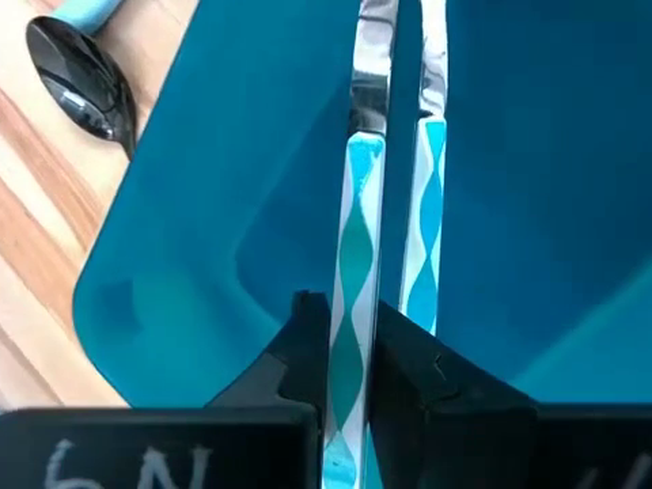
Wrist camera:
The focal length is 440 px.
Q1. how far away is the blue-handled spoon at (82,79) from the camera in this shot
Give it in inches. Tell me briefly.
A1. 6.6 inches from the camera.

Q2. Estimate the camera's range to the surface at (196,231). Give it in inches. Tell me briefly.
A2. Roughly 6.0 inches from the viewpoint.

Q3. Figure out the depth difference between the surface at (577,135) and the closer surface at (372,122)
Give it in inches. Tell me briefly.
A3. Looks like 1.9 inches.

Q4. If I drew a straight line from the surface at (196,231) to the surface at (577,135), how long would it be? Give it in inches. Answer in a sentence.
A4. It's about 4.7 inches.

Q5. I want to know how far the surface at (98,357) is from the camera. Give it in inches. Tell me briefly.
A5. Roughly 5.0 inches from the viewpoint.

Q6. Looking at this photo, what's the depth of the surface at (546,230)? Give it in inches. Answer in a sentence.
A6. It's 5.2 inches away.

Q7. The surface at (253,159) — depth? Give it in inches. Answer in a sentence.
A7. It's 5.7 inches away.

